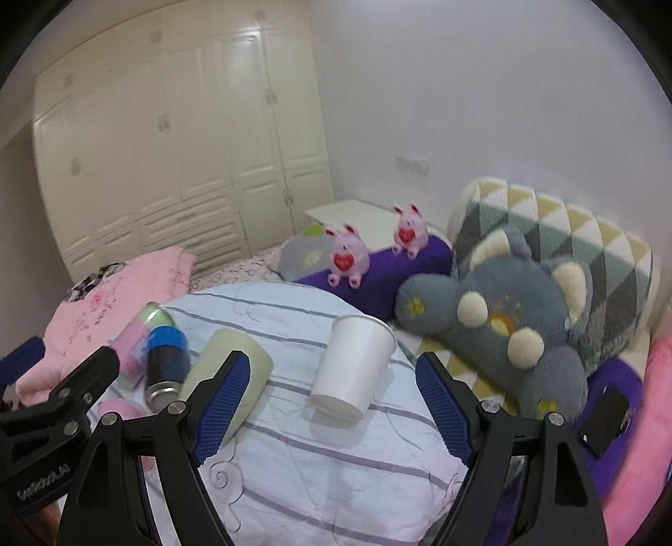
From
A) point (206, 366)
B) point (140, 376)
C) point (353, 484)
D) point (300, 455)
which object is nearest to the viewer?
point (353, 484)

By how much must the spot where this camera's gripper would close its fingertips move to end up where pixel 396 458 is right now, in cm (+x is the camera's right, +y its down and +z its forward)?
(5.5, 11.2, 5.6)

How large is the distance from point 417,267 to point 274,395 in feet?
2.00

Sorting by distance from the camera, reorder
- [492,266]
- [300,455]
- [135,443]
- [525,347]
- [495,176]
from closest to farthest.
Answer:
1. [135,443]
2. [300,455]
3. [525,347]
4. [492,266]
5. [495,176]

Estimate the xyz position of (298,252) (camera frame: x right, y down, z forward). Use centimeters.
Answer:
(-16.2, -17.1, 123.8)

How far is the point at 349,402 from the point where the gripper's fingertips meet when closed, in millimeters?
88

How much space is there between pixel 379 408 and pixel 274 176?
189.6 centimetres

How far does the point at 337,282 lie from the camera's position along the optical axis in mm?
683

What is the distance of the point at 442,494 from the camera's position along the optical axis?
0.535ft

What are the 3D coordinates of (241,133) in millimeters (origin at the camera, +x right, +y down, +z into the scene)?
(-648, -1106, 1533)

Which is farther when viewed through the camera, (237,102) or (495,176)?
(237,102)

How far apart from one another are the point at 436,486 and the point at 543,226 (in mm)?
696

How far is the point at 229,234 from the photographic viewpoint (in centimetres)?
183.4

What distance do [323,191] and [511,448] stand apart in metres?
2.14

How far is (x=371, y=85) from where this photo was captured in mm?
1115

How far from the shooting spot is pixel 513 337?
0.48 meters

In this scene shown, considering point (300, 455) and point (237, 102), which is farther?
point (237, 102)

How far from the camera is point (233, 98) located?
137.5cm

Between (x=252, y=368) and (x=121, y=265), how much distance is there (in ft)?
4.69

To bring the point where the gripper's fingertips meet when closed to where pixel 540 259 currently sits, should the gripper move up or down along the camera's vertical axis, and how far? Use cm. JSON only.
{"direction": "up", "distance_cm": 11.2}

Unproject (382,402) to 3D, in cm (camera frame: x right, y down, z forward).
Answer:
(5.1, 11.5, 23.9)

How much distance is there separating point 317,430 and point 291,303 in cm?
21.8

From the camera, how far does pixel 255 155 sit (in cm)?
166.0

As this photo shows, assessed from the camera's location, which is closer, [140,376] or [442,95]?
[140,376]

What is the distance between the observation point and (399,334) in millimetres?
767

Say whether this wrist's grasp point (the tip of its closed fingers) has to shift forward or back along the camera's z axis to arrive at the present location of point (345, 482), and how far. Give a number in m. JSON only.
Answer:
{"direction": "forward", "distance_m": 0.043}

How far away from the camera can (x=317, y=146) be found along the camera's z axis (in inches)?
71.73
